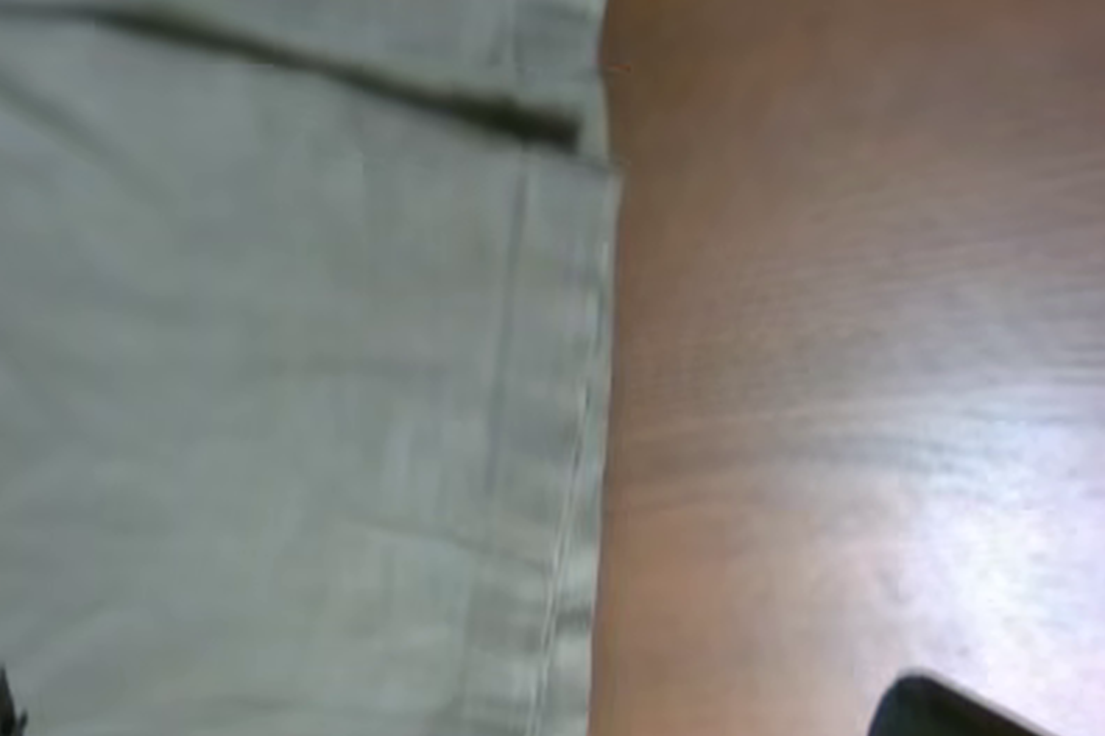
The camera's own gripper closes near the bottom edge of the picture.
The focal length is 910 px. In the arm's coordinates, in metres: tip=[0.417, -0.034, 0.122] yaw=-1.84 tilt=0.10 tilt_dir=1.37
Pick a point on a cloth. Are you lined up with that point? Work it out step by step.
Cloth: pixel (82, 305)
Going straight down, the gripper lands at: (505, 298)
Offset right in the image ≈ -0.108 m
Offset up in the image ≈ -0.009 m
Image right, in the arm's axes = (cos(yaw), sin(yaw)) = (cos(-1.84), sin(-1.84)) = (-0.266, -0.964)
Image up, in the arm's axes = (-sin(yaw), cos(yaw)) = (0.964, -0.266)
Move = offset right · image right + offset up · image up = -0.108 · (-0.266, -0.964) + (-0.009) · (0.964, -0.266) = (0.020, 0.107) m
New position = tip + move = (0.417, -0.034) + (0.020, 0.107) = (0.437, 0.073) m
Distance to move = √(0.020² + 0.107²) = 0.109 m
Lined up (within 0.02 m)? 0.109 ≥ 0.02, so no
